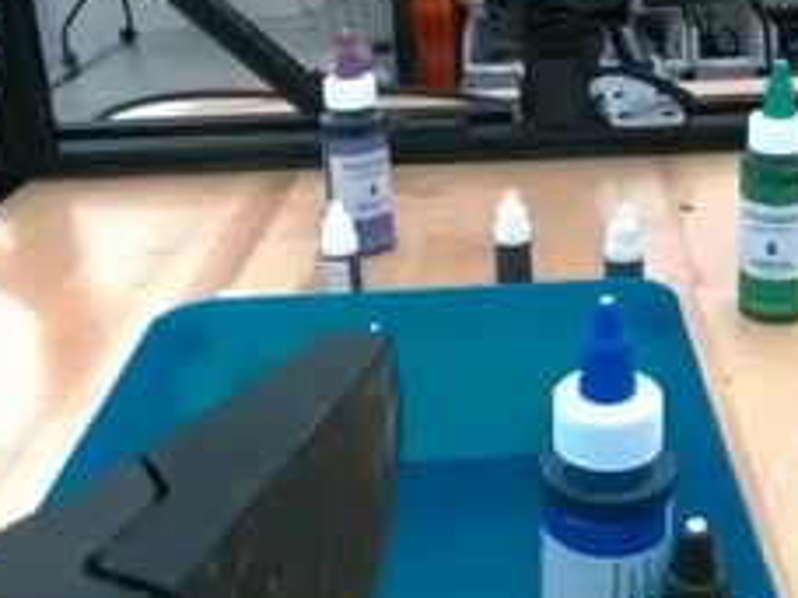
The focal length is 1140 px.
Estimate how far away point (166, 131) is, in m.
0.79
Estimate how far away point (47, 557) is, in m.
0.06
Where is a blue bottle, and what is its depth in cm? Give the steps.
Position in the image: (610, 466)
Opposite edges: (544, 505), (670, 505)
Size in the image = 670 - 544 = 126 px
True size ≈ 3.1 cm
Depth = focal length × true size / size in the image = 1140 × 3.1 / 126 = 28.0 cm
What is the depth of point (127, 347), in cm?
52.9
